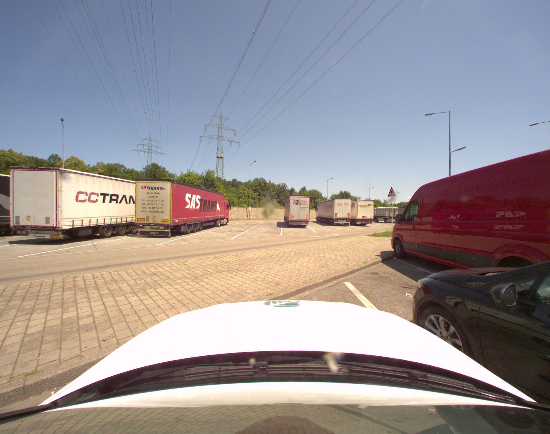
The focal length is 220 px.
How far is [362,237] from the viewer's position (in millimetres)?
14302

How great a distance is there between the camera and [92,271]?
5476 millimetres

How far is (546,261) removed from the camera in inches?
56.3

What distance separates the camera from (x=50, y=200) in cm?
1167

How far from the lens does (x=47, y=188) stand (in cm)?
1159

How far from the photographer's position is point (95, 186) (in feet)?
45.3

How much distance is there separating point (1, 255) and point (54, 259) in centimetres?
314

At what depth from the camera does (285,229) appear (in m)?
24.1

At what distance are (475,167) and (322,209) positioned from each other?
36158 mm

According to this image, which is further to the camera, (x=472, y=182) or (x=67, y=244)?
(x=67, y=244)

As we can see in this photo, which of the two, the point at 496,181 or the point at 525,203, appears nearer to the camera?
the point at 525,203

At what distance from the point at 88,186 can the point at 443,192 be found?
17255 millimetres

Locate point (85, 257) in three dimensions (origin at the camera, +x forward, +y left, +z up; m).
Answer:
(8.75, 7.38, -1.56)

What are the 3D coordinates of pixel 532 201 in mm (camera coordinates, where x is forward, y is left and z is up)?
(3414, -4090, 250)

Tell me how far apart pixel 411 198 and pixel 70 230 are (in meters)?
17.3

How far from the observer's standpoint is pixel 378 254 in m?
8.07

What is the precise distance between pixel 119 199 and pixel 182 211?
165 inches

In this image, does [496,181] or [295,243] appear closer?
[496,181]

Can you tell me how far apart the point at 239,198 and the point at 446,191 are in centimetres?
4872

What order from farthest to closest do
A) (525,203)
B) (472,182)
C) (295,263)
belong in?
(295,263), (472,182), (525,203)

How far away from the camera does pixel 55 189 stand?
1134 cm

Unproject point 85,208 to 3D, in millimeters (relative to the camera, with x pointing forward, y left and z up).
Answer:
(13199, 11123, 501)

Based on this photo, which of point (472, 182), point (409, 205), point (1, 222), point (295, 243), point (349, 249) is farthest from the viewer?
point (1, 222)
